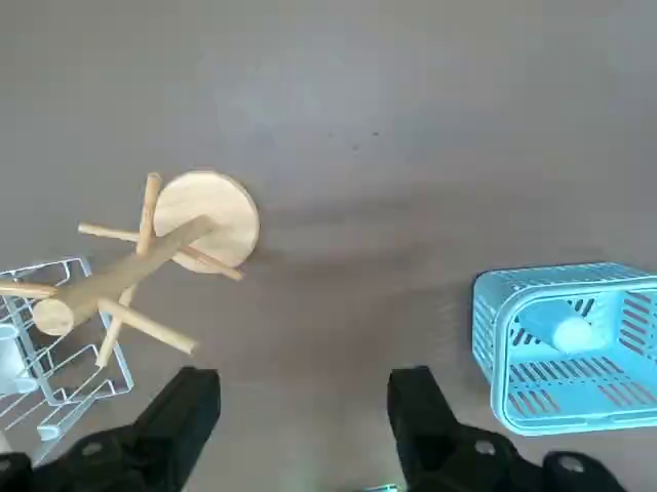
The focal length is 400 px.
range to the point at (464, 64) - 53.8 centimetres
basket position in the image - (565, 349)
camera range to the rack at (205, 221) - 55.3 centimetres
